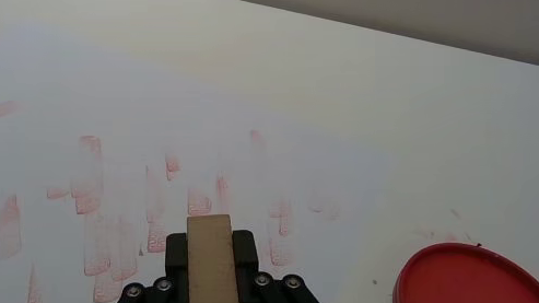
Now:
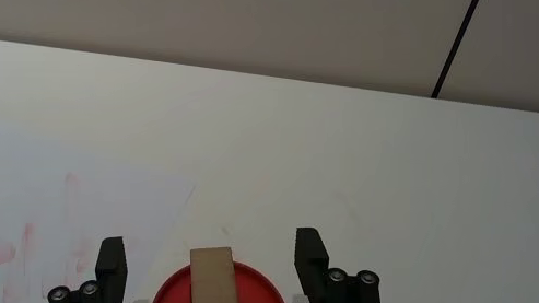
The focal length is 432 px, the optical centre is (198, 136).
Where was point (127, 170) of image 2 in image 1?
[317, 132]
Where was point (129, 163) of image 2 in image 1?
[319, 126]
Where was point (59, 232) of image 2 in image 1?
[254, 190]
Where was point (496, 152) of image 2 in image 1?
out of view
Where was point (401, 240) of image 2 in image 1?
out of view
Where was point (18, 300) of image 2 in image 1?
hidden
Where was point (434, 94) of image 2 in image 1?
out of view
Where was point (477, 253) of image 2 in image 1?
out of view
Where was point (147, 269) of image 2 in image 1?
[355, 242]
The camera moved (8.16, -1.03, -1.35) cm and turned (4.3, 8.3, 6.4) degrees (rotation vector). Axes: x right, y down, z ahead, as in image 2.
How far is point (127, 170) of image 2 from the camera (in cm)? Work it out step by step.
In image 1: (317, 132)
Lens distortion: small
With the camera's turn undone = (317, 132) rotated by (-4.3, -8.3, -6.4) degrees = (253, 155)
Shift in x = 253 − 127 = 126 px
Pixels from centre = 253 − 198 = 55 px
Depth = (focal length × move right − pixels from centre × move ahead) ÷ shift = (432 × 8.16 − 55 × (-1.35)) ÷ 126 = (3525.12 − (-74.25)) ÷ 126 = 3599.37 ÷ 126 = 28.6 cm
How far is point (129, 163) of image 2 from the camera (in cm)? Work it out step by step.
In image 1: (319, 126)
Lens distortion: small
With the camera's turn undone = (319, 126) rotated by (-4.3, -8.3, -6.4) degrees = (254, 149)
Shift in x = 254 − 129 = 125 px
Pixels from centre = 254 − 198 = 56 px
Depth = (focal length × move right − pixels from centre × move ahead) ÷ shift = (432 × 8.16 − 56 × (-1.35)) ÷ 125 = (3525.12 − (-75.6)) ÷ 125 = 3600.72 ÷ 125 = 28.8 cm
